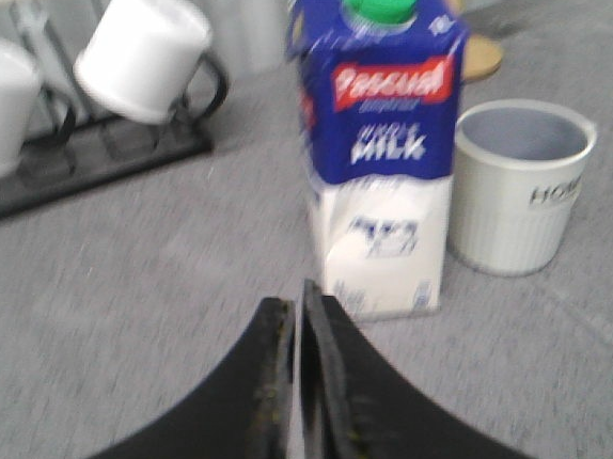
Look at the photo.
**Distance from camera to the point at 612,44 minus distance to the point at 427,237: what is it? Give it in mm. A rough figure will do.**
347 mm

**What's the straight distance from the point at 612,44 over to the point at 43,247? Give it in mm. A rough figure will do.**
674 mm

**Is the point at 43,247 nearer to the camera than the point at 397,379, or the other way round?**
The point at 397,379

